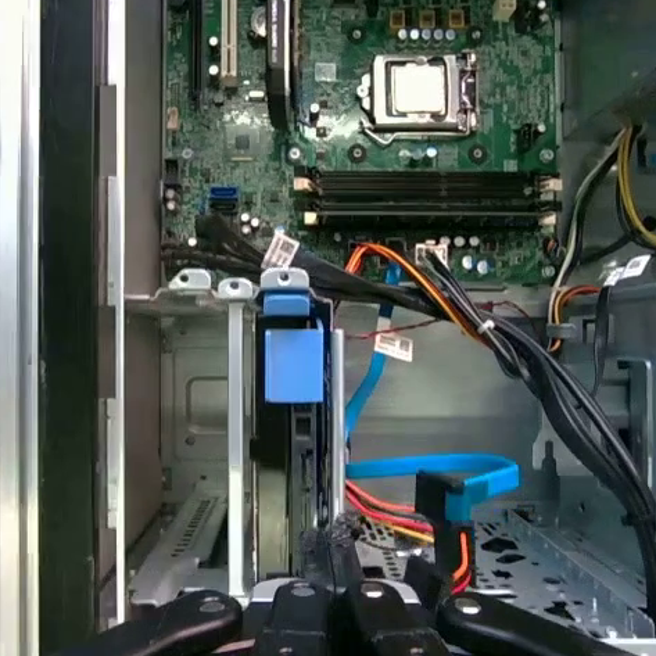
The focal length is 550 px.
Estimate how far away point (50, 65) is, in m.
0.182
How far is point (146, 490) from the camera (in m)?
0.292
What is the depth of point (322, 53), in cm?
34.0
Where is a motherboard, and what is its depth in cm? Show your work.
Pixel: (336, 122)
Edges: (165, 142), (556, 142)
Apparent size = 556 - 165 = 391 px
Real size ~ 24.2 cm
Depth = focal length * real size / apparent size = 550 * 24.2 / 391 = 34.0 cm
